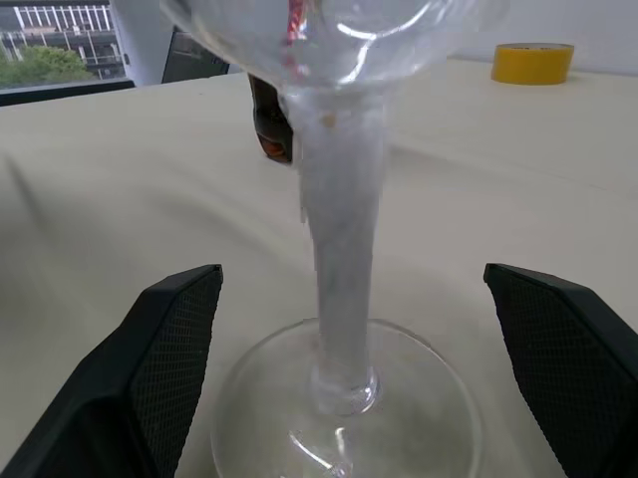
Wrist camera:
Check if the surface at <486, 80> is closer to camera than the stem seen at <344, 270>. no
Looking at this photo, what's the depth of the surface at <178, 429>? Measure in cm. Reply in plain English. The surface at <178, 429> appears at a camera distance of 7.0 cm.
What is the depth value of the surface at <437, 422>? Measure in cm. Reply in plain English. The surface at <437, 422> has a depth from the camera of 10.1 cm.
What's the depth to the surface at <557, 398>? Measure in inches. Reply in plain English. The depth of the surface at <557, 398> is 2.8 in.
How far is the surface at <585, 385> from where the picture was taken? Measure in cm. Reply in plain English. In camera coordinates, the surface at <585, 385> has a depth of 6.5 cm.
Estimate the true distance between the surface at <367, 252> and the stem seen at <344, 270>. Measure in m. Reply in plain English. The distance separating the surface at <367, 252> and the stem seen at <344, 270> is roughly 0.005 m.
